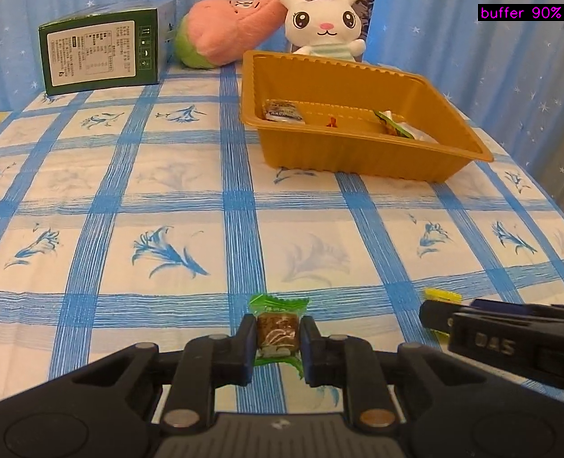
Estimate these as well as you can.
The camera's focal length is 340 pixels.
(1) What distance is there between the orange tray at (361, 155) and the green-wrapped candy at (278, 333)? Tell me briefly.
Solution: Approximately 9.1 in.
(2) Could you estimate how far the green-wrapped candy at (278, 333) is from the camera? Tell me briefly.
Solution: Roughly 5.3 in.
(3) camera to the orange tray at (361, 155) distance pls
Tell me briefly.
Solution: Depth: 12.5 in.
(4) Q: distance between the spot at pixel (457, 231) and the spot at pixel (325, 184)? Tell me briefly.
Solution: I get 5.6 in.
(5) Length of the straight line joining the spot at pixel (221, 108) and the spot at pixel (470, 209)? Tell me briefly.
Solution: The distance is about 13.2 in.
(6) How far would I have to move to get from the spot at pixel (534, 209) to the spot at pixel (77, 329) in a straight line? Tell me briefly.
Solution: roughly 20.5 in
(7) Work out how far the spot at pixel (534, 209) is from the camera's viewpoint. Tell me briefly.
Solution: 14.3 in, roughly.
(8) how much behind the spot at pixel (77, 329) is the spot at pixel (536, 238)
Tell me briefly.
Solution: It's 5.3 in farther away.
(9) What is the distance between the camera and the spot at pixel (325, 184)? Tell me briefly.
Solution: I'd estimate 12.9 in.
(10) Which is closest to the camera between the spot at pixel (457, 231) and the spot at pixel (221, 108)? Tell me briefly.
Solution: Going with the spot at pixel (457, 231).
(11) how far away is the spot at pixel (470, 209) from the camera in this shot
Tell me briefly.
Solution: About 13.3 in.
